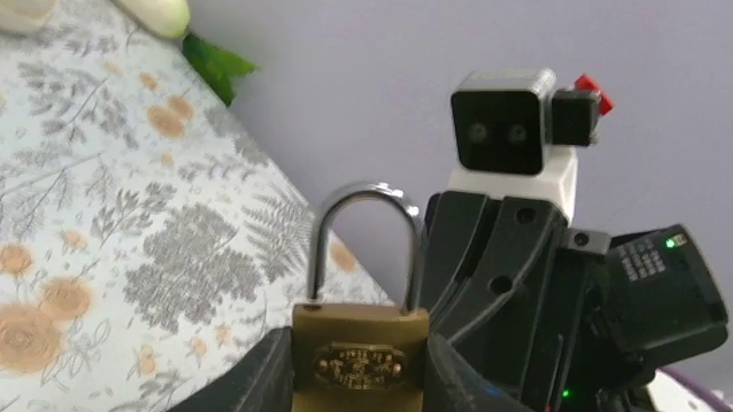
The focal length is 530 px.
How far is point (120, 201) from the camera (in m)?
0.422
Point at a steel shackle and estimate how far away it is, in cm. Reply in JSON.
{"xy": [353, 192], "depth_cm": 13.6}
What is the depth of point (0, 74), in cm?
40.1
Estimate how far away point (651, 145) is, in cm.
53.3
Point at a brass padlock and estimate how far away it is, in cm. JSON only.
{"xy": [359, 353], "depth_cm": 13.7}
